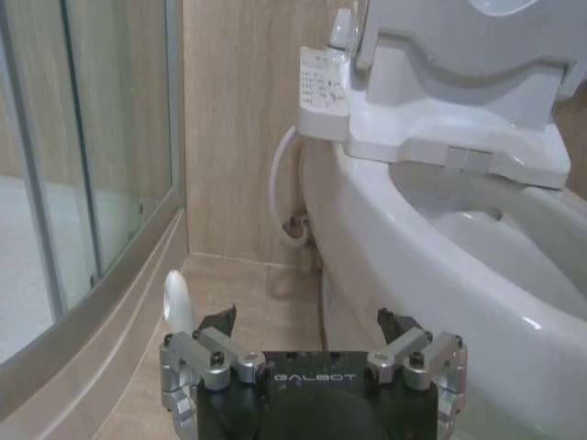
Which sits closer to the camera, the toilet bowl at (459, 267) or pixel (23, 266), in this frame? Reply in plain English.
Between the toilet bowl at (459, 267) and pixel (23, 266), the lens is nearest to the toilet bowl at (459, 267).

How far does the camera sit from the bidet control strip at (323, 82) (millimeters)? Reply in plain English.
Seen from the camera, the bidet control strip at (323, 82) lies at a depth of 442 millimeters.

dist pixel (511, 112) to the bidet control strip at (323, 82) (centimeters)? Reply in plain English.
Pixel (511, 112) and the bidet control strip at (323, 82) are 34.6 centimeters apart.

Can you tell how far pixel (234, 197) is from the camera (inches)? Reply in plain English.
The camera is separated from pixel (234, 197) by 36.7 inches.

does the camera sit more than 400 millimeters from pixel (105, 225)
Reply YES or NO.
YES

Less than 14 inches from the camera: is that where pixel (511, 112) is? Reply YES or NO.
NO

